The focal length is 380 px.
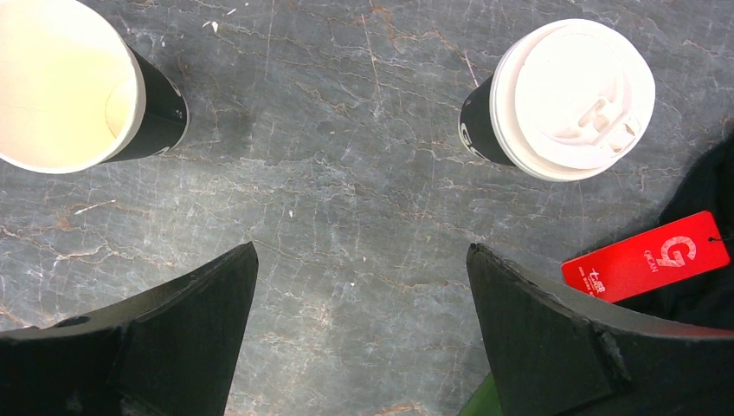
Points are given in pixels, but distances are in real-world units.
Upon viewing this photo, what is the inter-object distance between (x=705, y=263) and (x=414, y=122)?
27.3 cm

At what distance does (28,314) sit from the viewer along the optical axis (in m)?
0.303

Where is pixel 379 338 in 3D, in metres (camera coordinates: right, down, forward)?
(0.013, 0.114, 0.330)

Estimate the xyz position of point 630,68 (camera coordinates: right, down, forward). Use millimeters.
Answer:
(143, -76, 199)

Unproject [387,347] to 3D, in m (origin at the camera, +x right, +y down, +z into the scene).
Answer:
(0.020, 0.123, 0.331)

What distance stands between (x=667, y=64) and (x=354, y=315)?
352 millimetres

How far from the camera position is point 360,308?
32.6 cm

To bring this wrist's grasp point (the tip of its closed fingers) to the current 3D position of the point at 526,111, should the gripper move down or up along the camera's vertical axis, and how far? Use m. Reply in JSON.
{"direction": "up", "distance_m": 0.069}

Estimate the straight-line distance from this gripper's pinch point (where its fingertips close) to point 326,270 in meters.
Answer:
0.177

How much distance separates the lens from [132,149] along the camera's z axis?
219 millimetres

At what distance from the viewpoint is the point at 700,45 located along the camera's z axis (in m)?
0.326

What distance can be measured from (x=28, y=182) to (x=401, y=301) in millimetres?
316

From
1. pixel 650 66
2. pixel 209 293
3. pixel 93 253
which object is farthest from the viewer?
pixel 650 66

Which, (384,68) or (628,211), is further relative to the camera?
(628,211)

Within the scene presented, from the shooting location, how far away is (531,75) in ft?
0.654

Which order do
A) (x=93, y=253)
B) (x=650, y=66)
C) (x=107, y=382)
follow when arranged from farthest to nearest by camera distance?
(x=650, y=66)
(x=93, y=253)
(x=107, y=382)

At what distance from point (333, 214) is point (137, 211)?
0.522ft

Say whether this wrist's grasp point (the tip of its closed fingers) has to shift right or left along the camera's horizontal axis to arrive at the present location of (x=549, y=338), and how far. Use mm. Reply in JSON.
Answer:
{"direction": "right", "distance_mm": 43}

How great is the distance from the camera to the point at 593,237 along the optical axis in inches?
13.26

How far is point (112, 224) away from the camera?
301mm

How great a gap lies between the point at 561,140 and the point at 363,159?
0.154 meters

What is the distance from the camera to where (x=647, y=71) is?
199mm

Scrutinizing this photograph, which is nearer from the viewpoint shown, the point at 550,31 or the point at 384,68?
the point at 550,31

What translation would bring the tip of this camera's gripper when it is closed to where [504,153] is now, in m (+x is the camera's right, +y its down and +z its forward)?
(0.087, -0.051, 0.081)

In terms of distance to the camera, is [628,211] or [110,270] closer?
[110,270]

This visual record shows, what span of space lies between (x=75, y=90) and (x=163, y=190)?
92mm

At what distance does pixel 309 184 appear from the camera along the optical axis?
31.1cm
